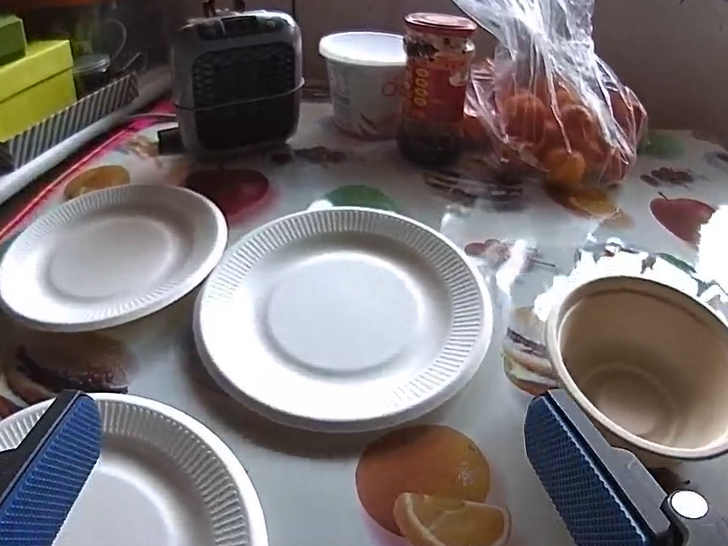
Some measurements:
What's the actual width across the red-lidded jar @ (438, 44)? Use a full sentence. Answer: The red-lidded jar @ (438, 44) is roughly 0.055 metres across.
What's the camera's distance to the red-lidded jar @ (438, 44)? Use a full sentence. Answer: The red-lidded jar @ (438, 44) sits 0.407 metres from the camera.
